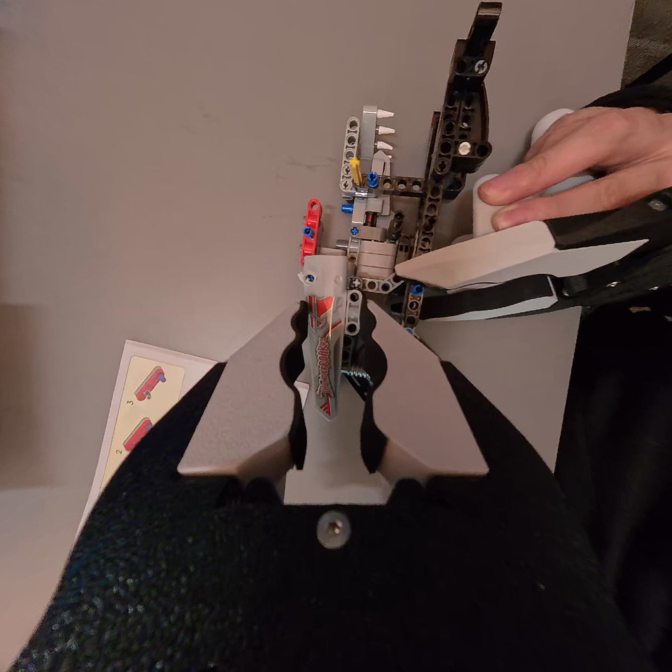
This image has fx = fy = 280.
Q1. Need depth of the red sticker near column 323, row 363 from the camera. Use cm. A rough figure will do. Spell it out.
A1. Sixteen centimetres

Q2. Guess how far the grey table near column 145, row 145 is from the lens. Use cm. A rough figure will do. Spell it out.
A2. Eighteen centimetres

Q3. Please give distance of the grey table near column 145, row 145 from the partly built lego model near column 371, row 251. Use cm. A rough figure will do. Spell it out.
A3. Sixteen centimetres

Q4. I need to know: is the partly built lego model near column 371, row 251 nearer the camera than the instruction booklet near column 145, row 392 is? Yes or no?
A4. Yes

